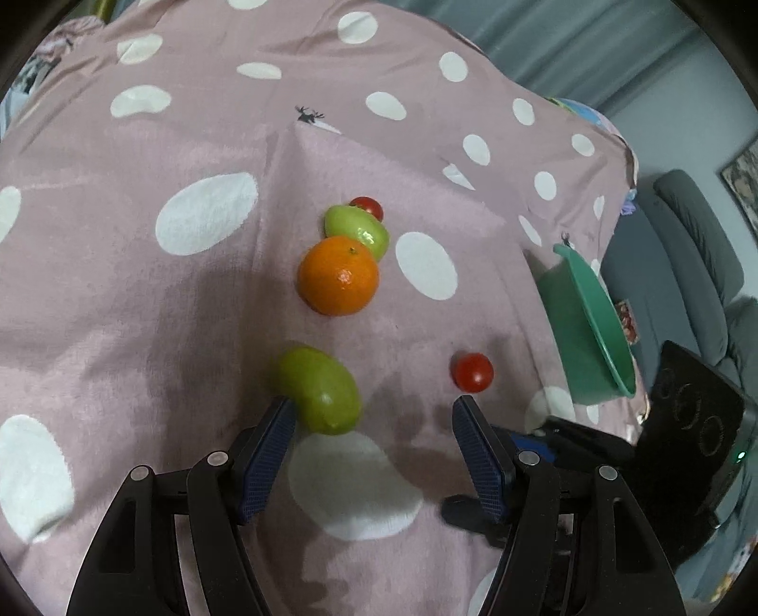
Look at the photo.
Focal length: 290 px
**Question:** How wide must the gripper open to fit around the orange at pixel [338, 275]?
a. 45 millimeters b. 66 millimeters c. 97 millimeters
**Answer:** a

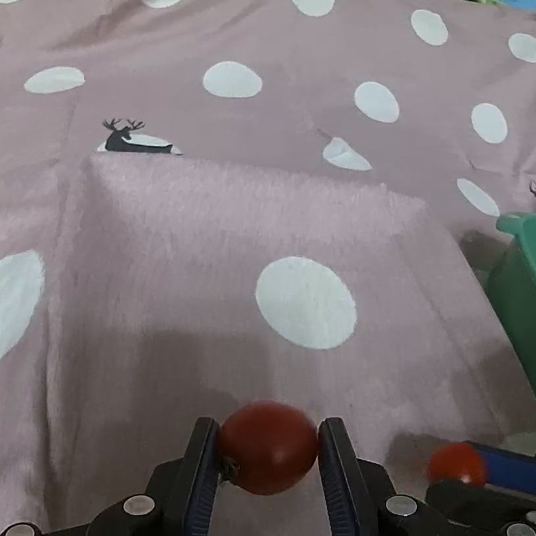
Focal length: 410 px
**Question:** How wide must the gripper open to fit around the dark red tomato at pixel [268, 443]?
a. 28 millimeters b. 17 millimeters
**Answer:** a

